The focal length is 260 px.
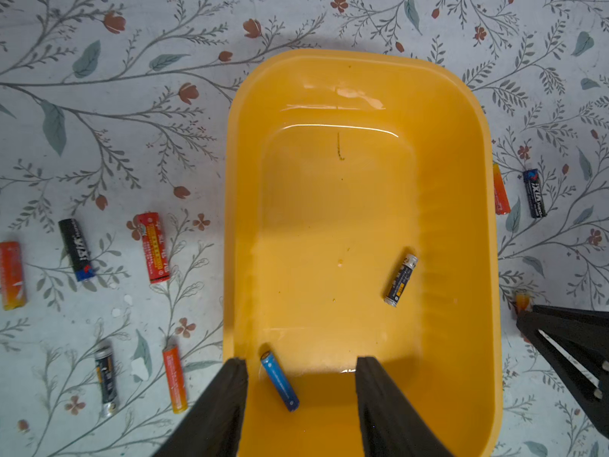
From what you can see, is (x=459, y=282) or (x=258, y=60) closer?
(x=459, y=282)

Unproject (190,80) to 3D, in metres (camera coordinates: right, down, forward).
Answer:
(-0.091, -0.111, 0.205)

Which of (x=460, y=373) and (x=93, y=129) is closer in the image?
(x=460, y=373)

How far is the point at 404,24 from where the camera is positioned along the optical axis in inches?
8.87

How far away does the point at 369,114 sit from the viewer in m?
0.203

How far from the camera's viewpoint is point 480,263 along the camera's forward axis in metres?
0.157

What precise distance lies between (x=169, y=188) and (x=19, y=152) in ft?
0.351

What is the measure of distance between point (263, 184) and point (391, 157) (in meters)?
0.109

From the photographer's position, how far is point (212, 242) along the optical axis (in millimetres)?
202

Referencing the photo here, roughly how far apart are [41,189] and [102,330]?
0.107m

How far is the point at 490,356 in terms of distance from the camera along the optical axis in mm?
151

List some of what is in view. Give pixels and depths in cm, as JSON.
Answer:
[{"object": "black battery", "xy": [400, 280], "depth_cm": 20.4}, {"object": "flowered mat", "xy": [78, 130], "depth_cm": 19.4}, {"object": "blue battery", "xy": [279, 382], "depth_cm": 18.8}]

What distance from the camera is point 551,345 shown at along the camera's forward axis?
0.203m

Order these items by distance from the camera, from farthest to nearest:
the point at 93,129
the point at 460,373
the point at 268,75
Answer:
the point at 93,129 → the point at 460,373 → the point at 268,75

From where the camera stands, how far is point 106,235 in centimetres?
19.4

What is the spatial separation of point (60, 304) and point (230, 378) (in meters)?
0.197

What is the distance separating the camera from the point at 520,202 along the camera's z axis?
230 mm

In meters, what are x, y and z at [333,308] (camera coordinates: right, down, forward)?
(0.022, 0.059, 0.203)
